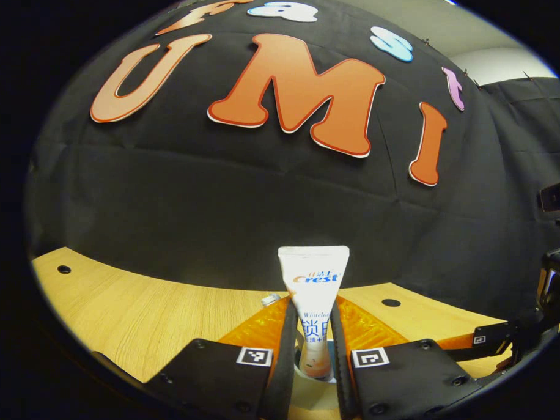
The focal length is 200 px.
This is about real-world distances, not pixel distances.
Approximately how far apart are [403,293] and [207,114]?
2.603 ft

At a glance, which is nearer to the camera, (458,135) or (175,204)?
(175,204)

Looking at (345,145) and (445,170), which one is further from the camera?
(445,170)

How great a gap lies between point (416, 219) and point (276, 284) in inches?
19.18

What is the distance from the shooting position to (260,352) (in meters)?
0.064

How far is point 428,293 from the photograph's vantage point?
1.818ft

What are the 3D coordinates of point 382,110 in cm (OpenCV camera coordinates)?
(26.4, -31.7, 41.7)

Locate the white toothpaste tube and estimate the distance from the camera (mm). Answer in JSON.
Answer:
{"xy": [314, 293], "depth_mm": 112}

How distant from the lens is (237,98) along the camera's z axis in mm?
336

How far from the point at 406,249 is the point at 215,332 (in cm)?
61.3

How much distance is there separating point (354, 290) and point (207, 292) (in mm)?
431

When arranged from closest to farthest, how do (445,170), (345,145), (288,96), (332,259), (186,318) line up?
(332,259) → (186,318) → (288,96) → (345,145) → (445,170)

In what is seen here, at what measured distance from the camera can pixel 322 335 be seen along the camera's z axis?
10.4 centimetres

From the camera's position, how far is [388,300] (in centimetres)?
45.8

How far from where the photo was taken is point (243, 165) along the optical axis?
1.273ft

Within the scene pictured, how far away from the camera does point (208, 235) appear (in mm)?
412

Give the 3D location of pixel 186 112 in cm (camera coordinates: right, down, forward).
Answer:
(-20.1, -22.2, 32.1)

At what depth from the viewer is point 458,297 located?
48.4cm
